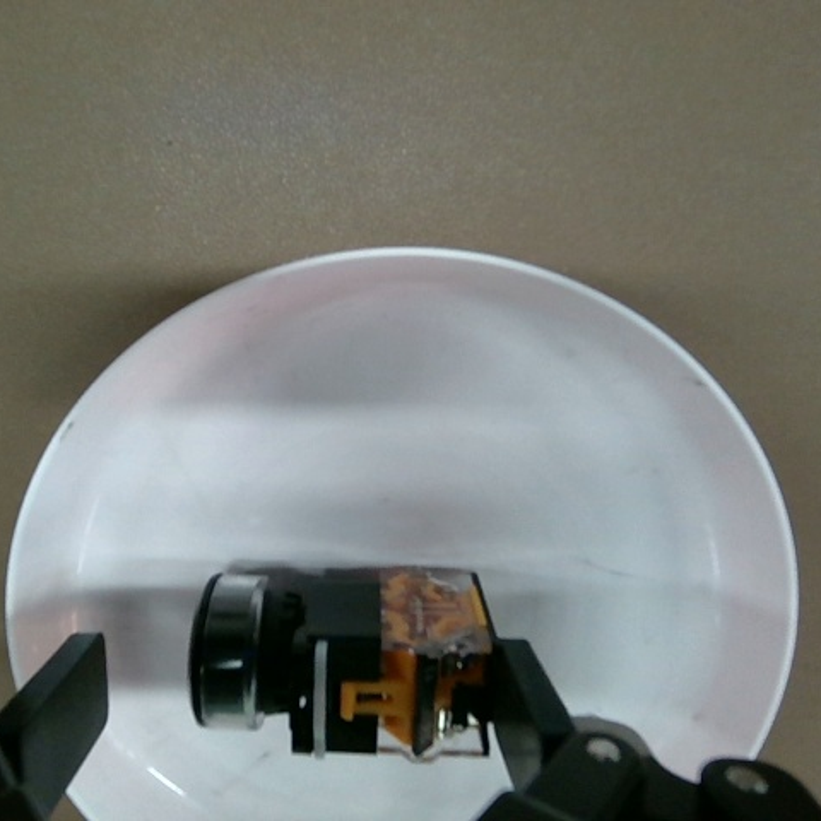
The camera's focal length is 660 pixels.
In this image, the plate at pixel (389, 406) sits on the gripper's right.
